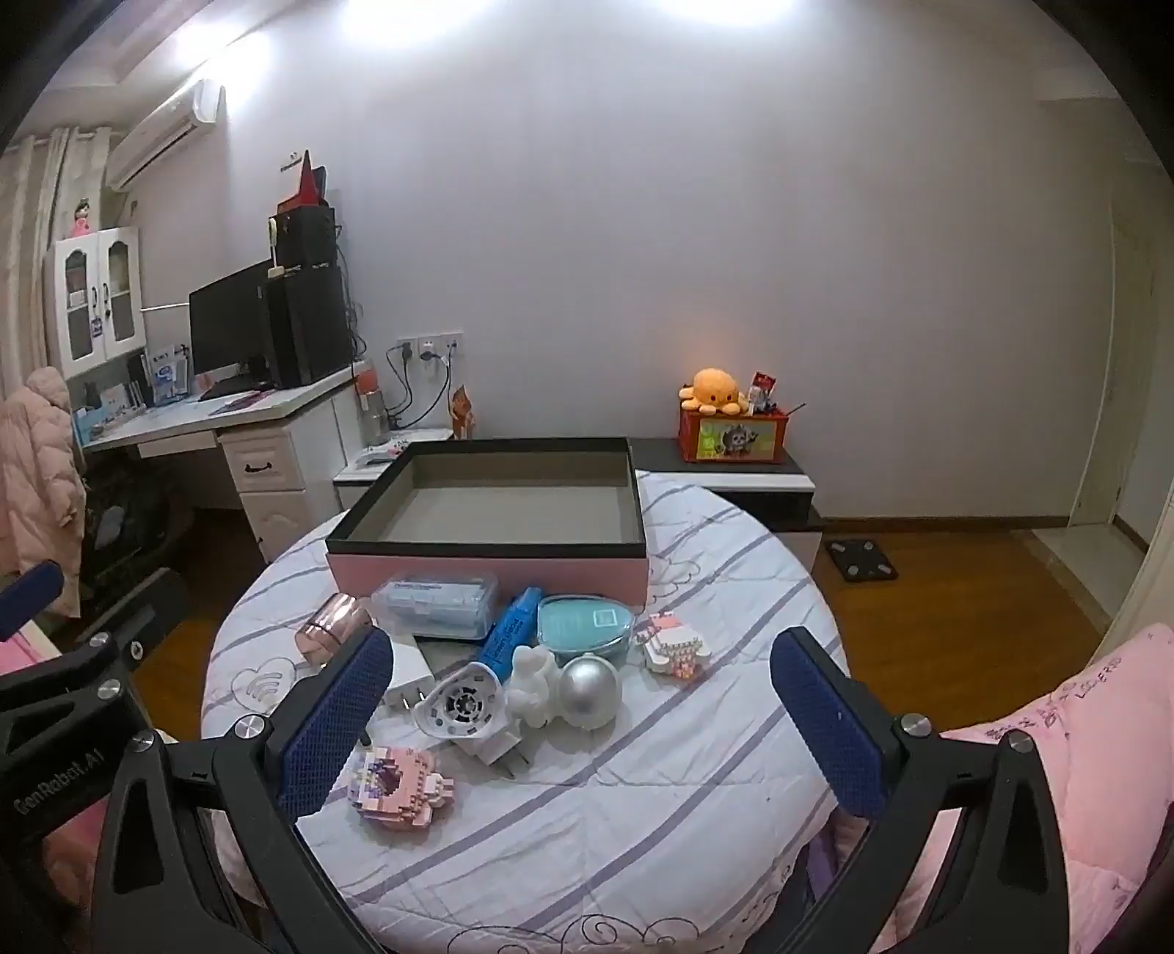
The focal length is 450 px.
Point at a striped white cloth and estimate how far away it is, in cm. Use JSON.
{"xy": [666, 823], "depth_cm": 19.8}
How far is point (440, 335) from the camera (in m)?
1.425
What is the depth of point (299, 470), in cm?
110.8
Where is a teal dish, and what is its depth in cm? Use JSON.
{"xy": [572, 624], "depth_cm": 31.3}
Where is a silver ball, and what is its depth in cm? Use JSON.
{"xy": [588, 680], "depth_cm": 25.7}
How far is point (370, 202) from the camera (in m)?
1.196
